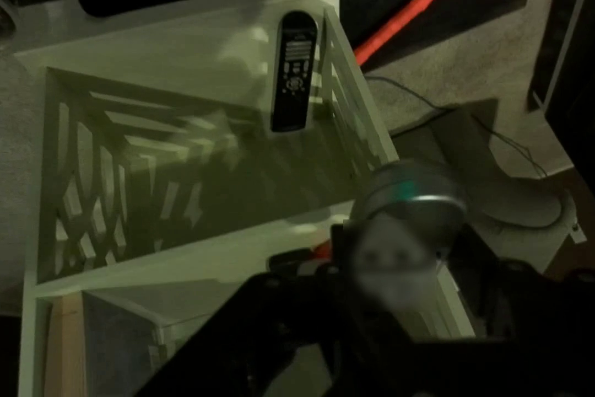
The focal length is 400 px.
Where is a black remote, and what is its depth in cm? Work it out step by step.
Location: (293, 71)
Edge pixels: (275, 70), (311, 73)
Span in the image = √((311 - 275)² + (73 - 70)²) = 36 px
Real span ≈ 5.7 cm
Depth = focal length × real span / span in the image = 400 × 5.7 / 36 = 63.3 cm
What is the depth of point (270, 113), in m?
0.707
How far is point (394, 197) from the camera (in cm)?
14.8
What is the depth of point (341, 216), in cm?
42.3
